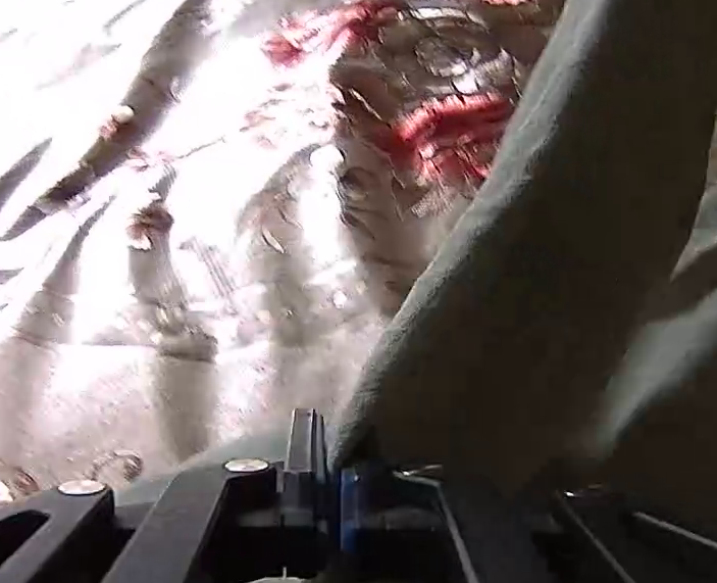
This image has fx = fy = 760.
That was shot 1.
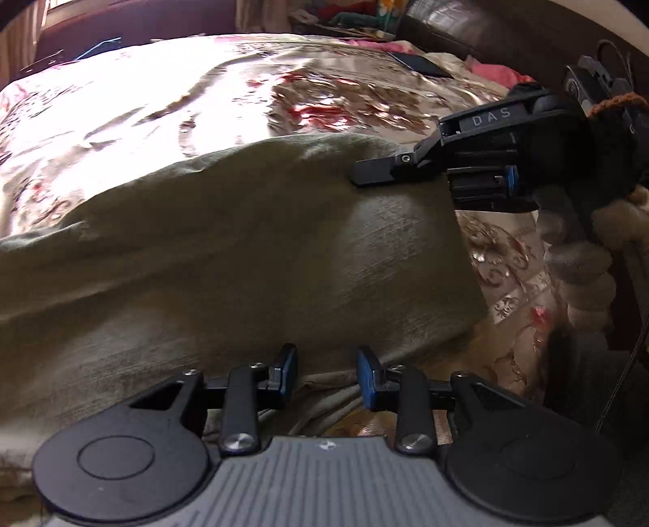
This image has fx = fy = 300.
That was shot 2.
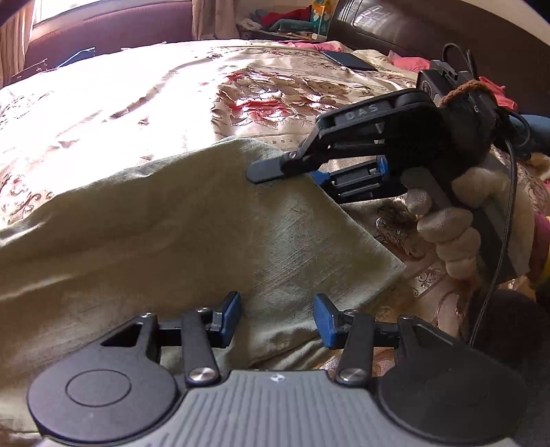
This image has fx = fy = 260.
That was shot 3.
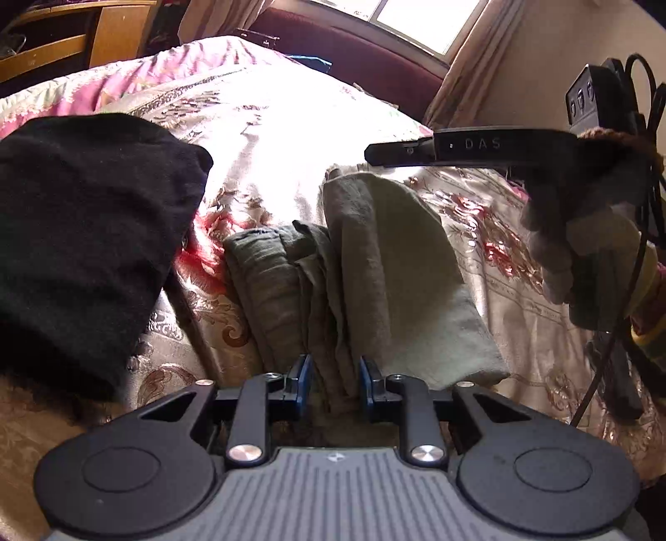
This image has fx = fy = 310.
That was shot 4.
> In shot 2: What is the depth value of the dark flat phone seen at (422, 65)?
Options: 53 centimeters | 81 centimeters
81 centimeters
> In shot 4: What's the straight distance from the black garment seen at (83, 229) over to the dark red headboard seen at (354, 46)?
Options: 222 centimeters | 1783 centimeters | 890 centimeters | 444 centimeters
222 centimeters
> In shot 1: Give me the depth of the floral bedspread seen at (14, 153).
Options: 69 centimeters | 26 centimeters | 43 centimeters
43 centimeters
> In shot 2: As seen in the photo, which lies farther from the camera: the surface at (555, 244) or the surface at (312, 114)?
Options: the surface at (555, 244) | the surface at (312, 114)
the surface at (312, 114)
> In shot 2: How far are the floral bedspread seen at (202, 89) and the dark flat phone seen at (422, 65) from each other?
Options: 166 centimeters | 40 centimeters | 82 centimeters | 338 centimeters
82 centimeters
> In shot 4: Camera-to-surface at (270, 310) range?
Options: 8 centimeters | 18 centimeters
18 centimeters
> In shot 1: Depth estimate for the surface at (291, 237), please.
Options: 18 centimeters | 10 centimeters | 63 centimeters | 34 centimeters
34 centimeters
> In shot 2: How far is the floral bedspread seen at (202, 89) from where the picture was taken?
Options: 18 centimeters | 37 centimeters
37 centimeters
